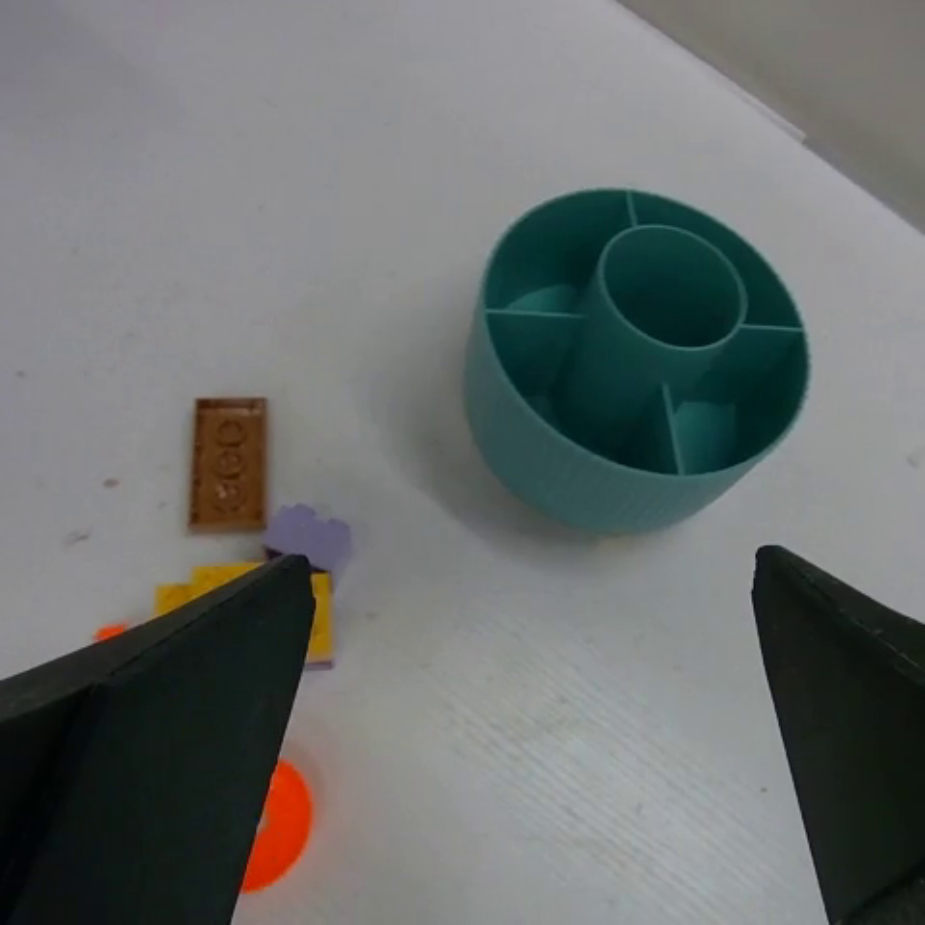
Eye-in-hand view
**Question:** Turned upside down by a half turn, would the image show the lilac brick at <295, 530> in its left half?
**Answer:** no

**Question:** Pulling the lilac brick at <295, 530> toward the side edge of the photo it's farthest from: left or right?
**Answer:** right

